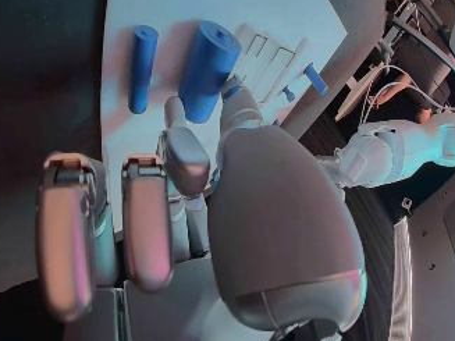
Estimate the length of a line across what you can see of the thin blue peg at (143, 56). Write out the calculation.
Physical span ≈ 5.0 cm
Opposite edges: (136, 113), (147, 25)
Span in the image = √((147 − 136)² + (113 − 25)²) = 89 px
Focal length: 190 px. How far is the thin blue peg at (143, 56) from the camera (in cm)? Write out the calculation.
Distance = focal length × physical span ÷ span in the image = 190 × 5.0 ÷ 89 = 10.7 cm
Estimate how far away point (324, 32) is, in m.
0.236
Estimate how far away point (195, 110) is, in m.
0.141
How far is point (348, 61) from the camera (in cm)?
44.5
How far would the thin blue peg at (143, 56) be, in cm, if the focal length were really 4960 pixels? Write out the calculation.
Distance = focal length × physical span ÷ span in the image = 4960 × 5.0 ÷ 89 = 278.7 cm
